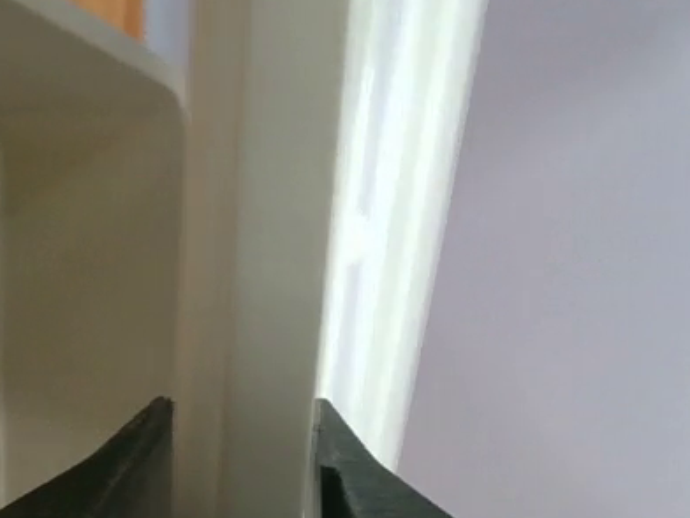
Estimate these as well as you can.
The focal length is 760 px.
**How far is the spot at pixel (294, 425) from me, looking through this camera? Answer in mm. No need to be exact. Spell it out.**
Eighty-seven millimetres

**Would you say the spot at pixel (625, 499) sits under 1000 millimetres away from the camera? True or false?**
True

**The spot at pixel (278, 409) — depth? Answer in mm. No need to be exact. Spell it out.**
Eighty-six millimetres

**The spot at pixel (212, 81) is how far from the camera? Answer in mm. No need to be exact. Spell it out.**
Seventy-seven millimetres

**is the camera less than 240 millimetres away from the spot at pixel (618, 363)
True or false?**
False

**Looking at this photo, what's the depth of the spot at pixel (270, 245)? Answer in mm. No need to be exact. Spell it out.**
Eighty millimetres

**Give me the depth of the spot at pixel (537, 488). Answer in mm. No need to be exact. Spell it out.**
Five hundred eighty millimetres

